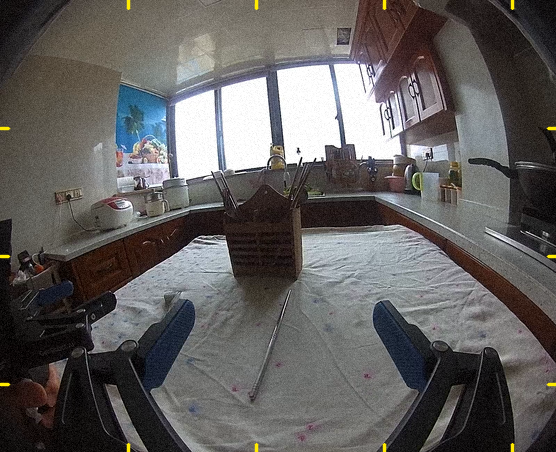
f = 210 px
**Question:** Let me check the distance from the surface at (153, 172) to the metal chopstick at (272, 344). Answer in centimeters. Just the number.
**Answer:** 242.2

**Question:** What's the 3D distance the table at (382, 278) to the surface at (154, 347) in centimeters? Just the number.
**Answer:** 39.1

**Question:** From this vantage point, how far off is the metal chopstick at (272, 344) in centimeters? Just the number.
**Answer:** 24.3

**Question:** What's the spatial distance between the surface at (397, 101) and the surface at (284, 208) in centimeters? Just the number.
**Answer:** 144.2

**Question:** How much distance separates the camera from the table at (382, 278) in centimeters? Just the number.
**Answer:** 37.1

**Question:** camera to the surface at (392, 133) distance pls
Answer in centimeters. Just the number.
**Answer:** 143.9

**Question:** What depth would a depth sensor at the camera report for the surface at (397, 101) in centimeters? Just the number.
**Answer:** 115.4

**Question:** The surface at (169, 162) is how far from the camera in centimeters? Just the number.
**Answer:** 227.9

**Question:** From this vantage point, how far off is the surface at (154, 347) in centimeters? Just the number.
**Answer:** 6.4

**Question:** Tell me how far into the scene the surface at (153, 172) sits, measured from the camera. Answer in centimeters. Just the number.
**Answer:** 199.8

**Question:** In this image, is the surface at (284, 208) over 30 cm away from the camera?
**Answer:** yes

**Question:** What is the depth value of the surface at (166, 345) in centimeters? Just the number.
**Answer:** 7.3

